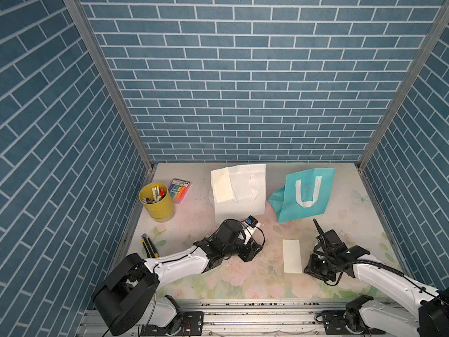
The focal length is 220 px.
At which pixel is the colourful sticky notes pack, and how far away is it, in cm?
(178, 189), 111.0 cm
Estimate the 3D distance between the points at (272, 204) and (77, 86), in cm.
85.2
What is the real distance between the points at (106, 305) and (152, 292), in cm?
8.8
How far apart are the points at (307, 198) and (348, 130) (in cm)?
43.5
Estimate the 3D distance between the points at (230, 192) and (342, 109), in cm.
63.2
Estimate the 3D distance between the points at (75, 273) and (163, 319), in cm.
36.5
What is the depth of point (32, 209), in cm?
58.1
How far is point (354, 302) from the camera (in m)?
0.680
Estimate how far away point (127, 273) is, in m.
0.449
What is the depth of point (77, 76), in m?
0.747
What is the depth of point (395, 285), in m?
0.498
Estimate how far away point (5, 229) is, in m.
0.515
